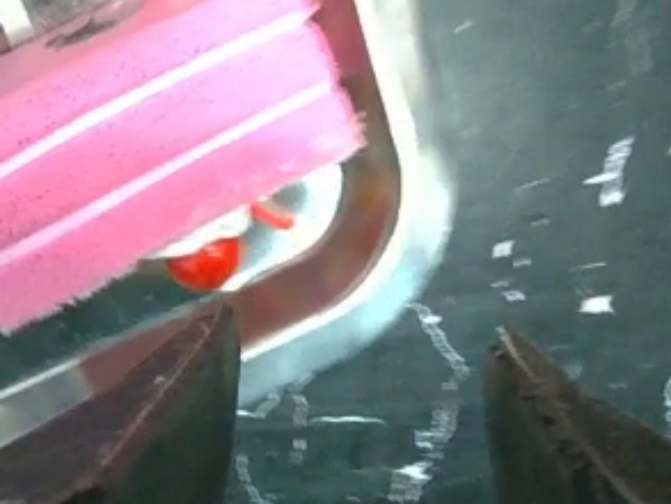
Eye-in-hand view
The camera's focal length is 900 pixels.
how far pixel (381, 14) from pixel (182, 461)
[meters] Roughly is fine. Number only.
0.10
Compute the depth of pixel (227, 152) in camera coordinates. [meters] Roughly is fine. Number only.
0.14
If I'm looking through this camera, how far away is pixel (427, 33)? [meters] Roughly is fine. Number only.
0.17
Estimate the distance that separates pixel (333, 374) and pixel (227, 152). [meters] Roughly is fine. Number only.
0.08
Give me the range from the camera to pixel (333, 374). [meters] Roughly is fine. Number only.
0.20
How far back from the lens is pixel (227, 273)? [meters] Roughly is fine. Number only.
0.18
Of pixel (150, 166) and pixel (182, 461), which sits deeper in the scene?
pixel (150, 166)
